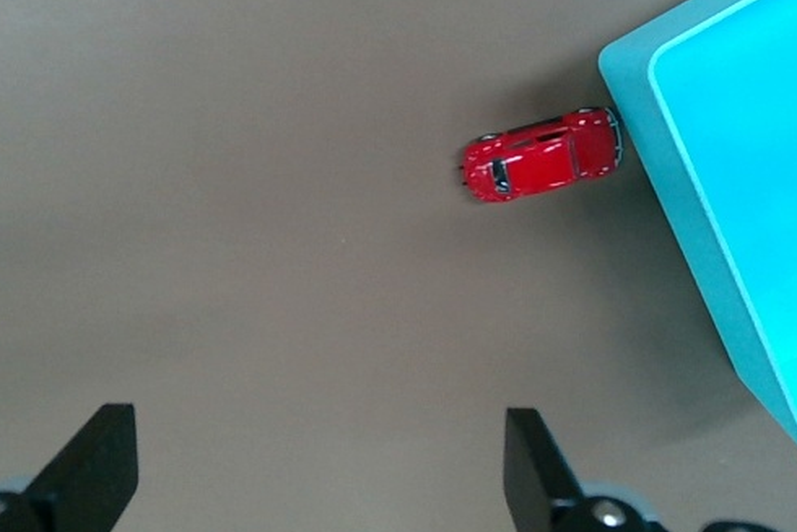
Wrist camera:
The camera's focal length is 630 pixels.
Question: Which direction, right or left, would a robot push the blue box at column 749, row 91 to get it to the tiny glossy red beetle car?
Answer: Left

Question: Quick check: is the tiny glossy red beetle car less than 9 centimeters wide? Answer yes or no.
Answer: Yes

